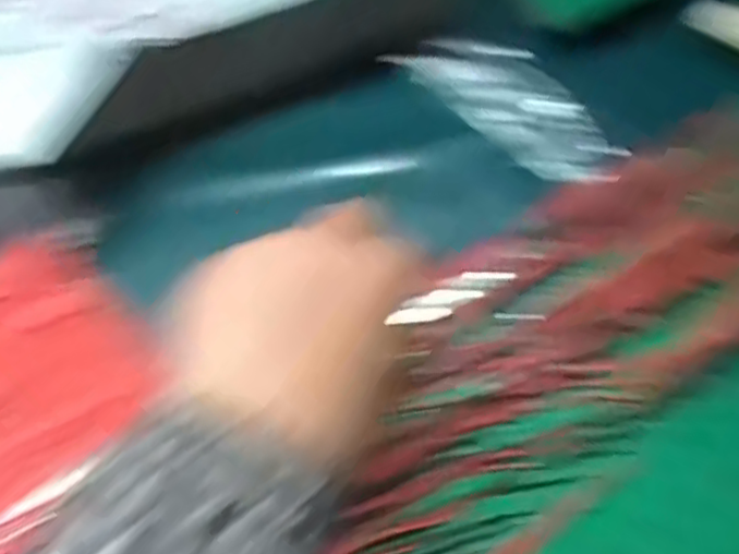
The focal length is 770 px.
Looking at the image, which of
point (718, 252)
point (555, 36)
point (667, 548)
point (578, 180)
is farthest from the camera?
point (555, 36)

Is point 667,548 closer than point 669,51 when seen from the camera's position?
Yes

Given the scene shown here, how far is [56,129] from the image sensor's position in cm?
37.5

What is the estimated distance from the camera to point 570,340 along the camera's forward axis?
374 millimetres

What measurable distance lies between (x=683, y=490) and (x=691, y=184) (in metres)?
0.161

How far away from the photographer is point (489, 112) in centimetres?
44.6

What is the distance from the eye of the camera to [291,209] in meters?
0.442

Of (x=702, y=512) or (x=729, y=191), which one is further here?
(x=729, y=191)

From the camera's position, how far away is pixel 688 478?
348 millimetres

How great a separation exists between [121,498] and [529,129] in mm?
324

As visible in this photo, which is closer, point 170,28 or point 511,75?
point 170,28

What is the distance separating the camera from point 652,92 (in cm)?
47.7

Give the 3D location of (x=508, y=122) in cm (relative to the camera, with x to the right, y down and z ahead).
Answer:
(8.1, -8.9, 44.5)

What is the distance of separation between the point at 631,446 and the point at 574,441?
26 millimetres

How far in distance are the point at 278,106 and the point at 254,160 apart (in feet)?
0.124

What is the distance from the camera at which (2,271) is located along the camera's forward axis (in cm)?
41.4

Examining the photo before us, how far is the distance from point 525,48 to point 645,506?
27.5 cm

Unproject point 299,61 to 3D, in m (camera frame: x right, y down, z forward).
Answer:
(-0.042, -0.127, 0.454)

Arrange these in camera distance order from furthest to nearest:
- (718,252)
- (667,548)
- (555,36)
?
(555,36), (718,252), (667,548)

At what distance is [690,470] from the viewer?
0.349 metres

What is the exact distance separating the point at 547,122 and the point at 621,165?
0.165 ft

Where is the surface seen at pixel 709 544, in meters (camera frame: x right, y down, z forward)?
(0.148, 0.117, 0.336)

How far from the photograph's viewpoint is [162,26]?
393mm
